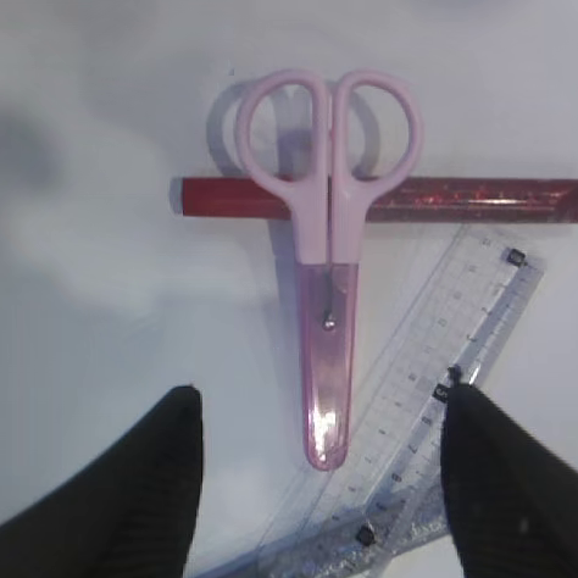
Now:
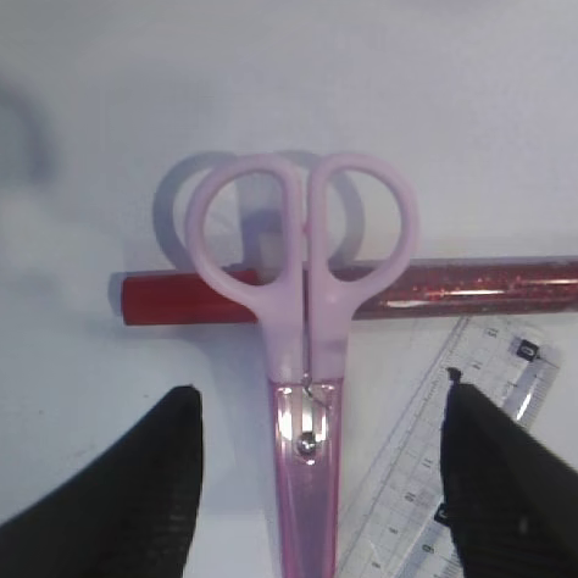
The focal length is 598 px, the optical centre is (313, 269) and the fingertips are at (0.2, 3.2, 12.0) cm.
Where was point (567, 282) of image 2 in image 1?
[550, 194]
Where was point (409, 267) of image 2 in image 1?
[416, 177]
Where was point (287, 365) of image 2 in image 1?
[312, 249]
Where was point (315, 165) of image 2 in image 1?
[340, 79]
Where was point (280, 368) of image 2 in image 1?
[307, 252]
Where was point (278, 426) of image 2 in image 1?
[304, 303]
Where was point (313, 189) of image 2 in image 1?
[338, 99]
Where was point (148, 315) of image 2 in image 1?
[202, 208]
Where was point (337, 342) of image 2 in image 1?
[352, 231]
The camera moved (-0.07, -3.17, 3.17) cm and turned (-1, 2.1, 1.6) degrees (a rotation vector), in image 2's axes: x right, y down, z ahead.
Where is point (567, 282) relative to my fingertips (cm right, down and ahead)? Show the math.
Match in image 1: (550, 194)
Lens distortion: small
With the camera's turn undone = (550, 194) rotated by (1, -2.1, -1.6) degrees = (523, 178)
Disparity in y = 178 - 282 = -104 px
Pixels from centre = 178 - 269 = -91 px
Depth = (focal length * move down - pixels from centre * move ahead) / disparity = (598 * (-3.17) - (-91) * 3.17) / (-104) = (-1895.66 - (-288.47)) / (-104) = -1607.19 / (-104) = 15.5 cm
Right of the camera = (x - centre x) * depth / focal length = (567 - 313) * 15.5 / 598 = 6.6 cm
Down from the camera = (y - centre y) * depth / focal length = (282 - 269) * 15.5 / 598 = 0.3 cm
Offset = (right, down, depth) - fingertips = (6.6, 0.3, 15.5) - (0.2, 3.2, 12.0) = (6.4, -2.9, 3.5) cm
Between the fingers? no
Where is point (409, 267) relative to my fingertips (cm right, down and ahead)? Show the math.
Match in image 1: (416, 177)
Lens distortion: small
With the camera's turn undone = (416, 177) rotated by (1, -2.1, -1.6) degrees = (391, 164)
Disparity in y = 164 - 267 = -103 px
Pixels from centre = 164 - 269 = -105 px
Depth = (focal length * move down - pixels from centre * move ahead) / disparity = (598 * (-3.17) - (-105) * 3.17) / (-103) = (-1895.66 - (-332.85)) / (-103) = -1562.81 / (-103) = 15.2 cm
Right of the camera = (x - centre x) * depth / focal length = (409 - 313) * 15.2 / 598 = 2.4 cm
Down from the camera = (y - centre y) * depth / focal length = (267 - 269) * 15.2 / 598 = -0.1 cm
Offset = (right, down, depth) - fingertips = (2.4, -0.1, 15.2) - (0.2, 3.2, 12.0) = (2.2, -3.3, 3.2) cm
Between the fingers? no
